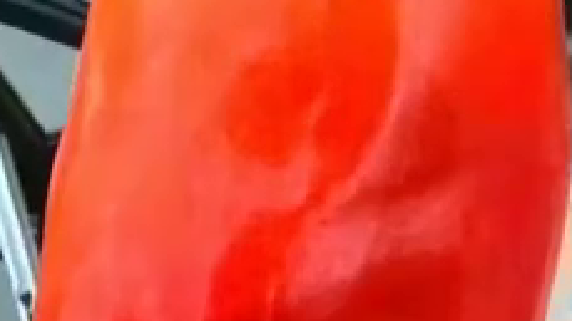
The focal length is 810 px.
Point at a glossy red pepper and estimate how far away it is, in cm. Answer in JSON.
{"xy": [317, 162], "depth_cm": 7.1}
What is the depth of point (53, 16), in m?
0.521
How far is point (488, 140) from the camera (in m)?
0.072
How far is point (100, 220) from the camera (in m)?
0.077
